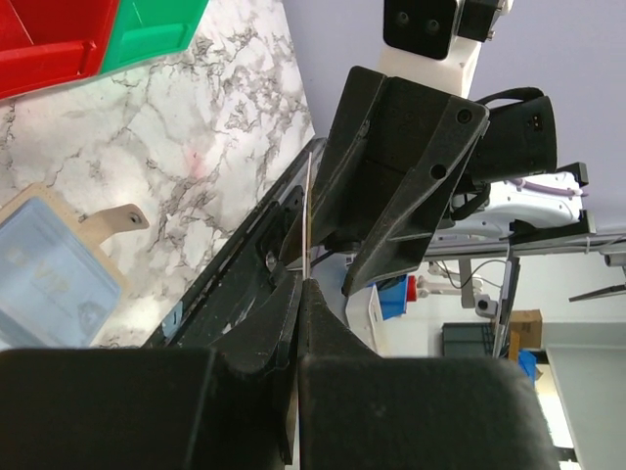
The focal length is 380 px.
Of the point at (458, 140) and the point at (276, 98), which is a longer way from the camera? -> point at (276, 98)
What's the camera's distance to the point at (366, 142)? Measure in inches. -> 9
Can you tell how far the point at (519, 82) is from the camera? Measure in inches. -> 26
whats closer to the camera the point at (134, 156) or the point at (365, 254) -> point at (365, 254)
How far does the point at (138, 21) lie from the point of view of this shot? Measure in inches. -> 13
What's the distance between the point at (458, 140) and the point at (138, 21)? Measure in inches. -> 12
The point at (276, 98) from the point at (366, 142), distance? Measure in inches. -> 17
